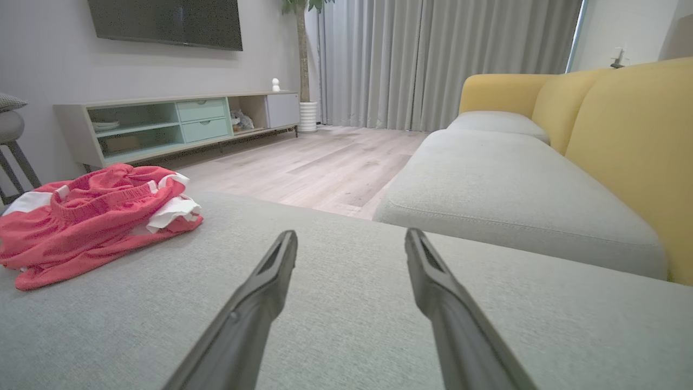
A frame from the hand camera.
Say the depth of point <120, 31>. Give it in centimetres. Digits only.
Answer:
163.9
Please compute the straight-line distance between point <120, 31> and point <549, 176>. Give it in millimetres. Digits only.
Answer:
2463
